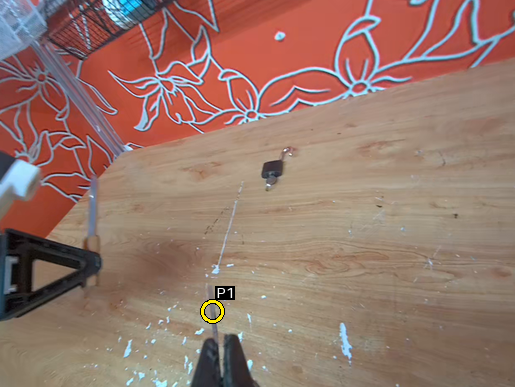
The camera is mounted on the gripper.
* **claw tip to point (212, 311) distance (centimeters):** 23
